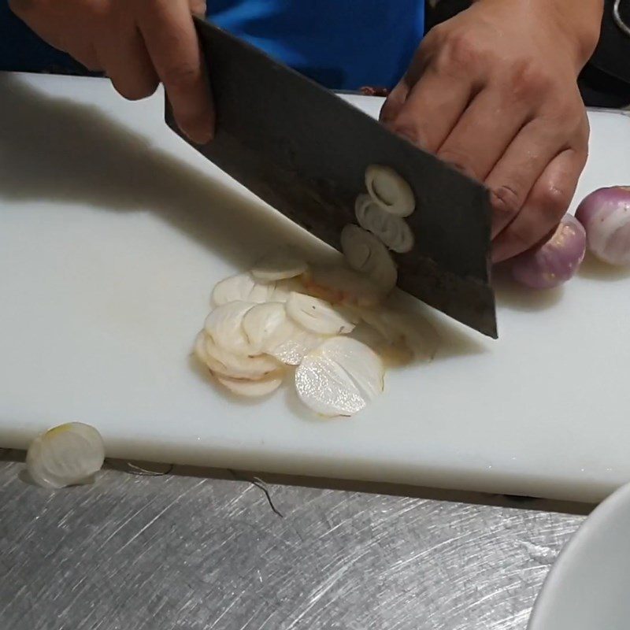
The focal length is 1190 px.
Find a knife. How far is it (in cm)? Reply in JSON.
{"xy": [333, 167], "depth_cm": 61.6}
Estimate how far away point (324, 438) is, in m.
0.598
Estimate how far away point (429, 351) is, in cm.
62.0
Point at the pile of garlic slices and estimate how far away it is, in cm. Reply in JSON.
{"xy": [313, 327], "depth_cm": 61.4}
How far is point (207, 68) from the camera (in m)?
0.635
